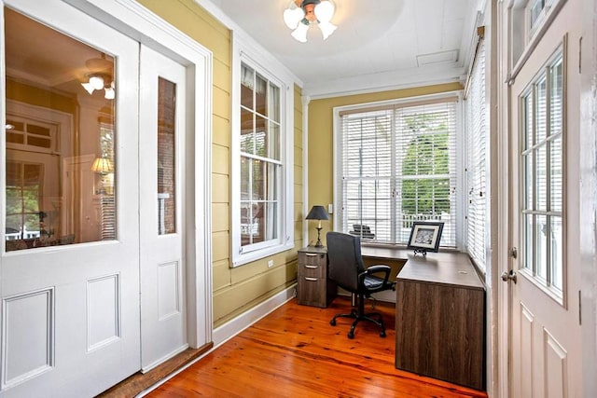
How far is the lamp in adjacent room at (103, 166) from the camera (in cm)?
185.8
